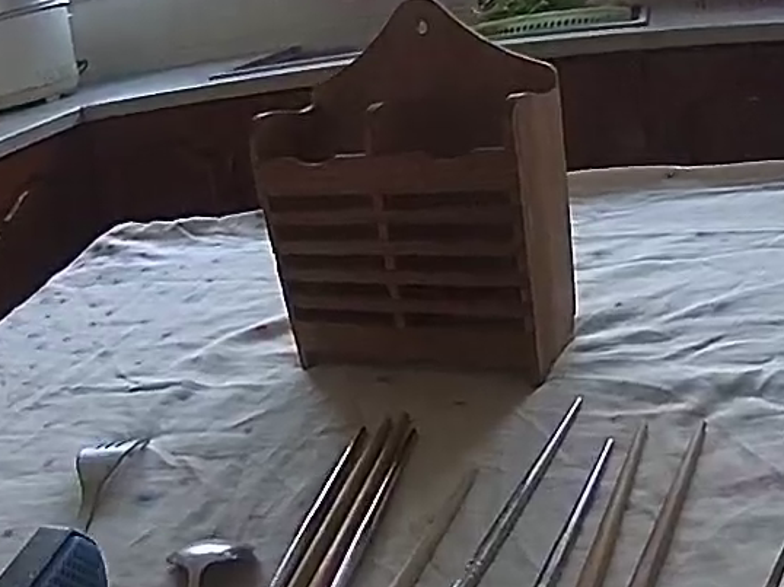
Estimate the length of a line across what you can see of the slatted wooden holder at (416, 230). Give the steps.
Actual size: about 19.5 cm
Opposite edges: (397, 6), (423, 369)
Size in the image = sqrt((423 - 397)^2 + (369 - 6)^2) = 364 px
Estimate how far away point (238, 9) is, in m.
2.08
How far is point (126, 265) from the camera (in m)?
0.72
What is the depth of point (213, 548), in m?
0.33
